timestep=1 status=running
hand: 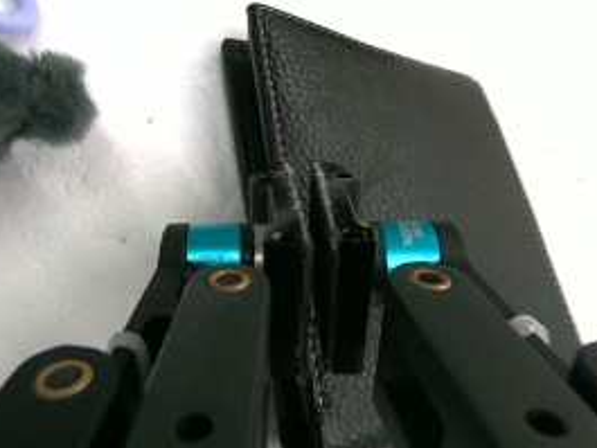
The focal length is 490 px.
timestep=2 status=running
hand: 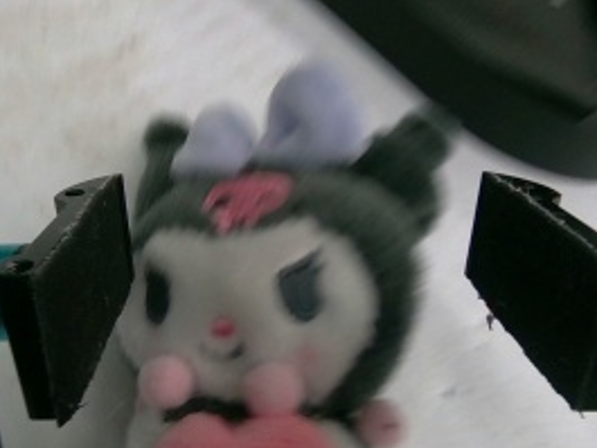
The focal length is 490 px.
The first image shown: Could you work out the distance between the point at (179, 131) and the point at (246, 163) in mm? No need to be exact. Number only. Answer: 20
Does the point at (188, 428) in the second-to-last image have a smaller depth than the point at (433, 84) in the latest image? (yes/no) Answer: yes
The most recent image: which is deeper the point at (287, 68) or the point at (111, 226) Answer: point at (287, 68)
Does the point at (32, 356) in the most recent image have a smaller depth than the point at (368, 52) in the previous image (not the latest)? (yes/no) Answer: yes
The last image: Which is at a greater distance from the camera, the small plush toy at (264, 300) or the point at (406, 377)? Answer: point at (406, 377)
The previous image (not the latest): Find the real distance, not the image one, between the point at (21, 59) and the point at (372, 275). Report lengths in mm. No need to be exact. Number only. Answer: 74
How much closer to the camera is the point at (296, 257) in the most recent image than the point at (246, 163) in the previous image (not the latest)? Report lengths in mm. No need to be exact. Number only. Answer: 24
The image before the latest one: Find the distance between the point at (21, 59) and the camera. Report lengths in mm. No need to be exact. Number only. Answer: 83
